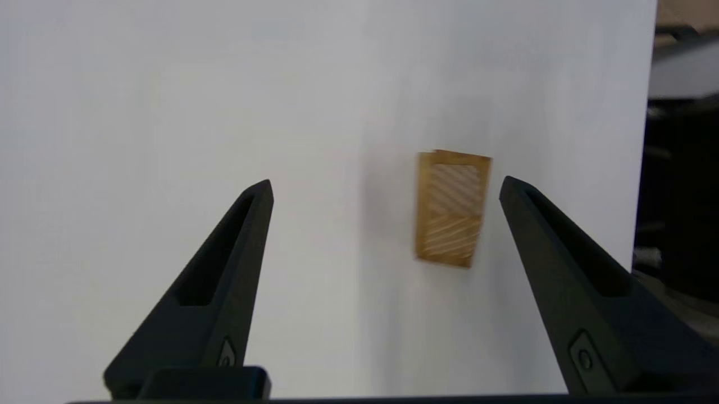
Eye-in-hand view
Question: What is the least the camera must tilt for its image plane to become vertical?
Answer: 82 deg.

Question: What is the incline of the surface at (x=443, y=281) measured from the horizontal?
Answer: 0 deg.

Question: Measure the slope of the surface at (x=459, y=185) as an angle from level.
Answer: 6 deg.

